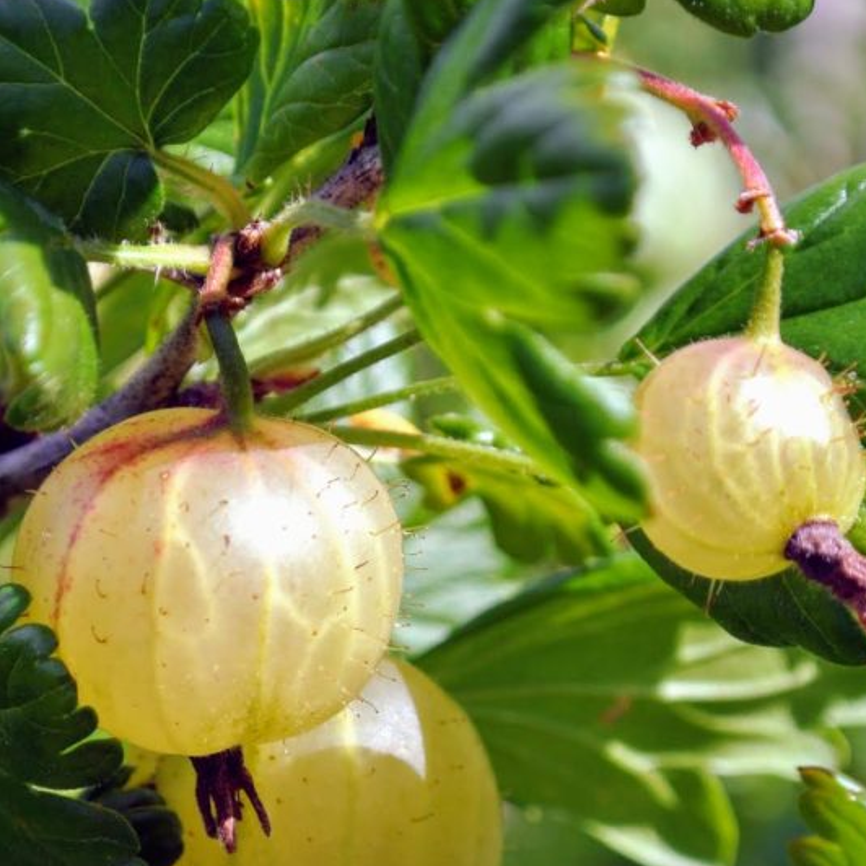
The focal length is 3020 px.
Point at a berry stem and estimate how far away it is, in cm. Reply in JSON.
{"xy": [741, 152], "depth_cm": 16.0}
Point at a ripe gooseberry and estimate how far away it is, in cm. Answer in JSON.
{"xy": [214, 577], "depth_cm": 14.4}
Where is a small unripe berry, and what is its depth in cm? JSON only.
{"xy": [744, 454], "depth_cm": 14.8}
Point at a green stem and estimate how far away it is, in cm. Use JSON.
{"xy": [448, 453], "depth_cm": 17.1}
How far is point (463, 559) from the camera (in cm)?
22.5
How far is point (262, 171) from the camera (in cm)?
16.6
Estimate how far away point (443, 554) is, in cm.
22.5
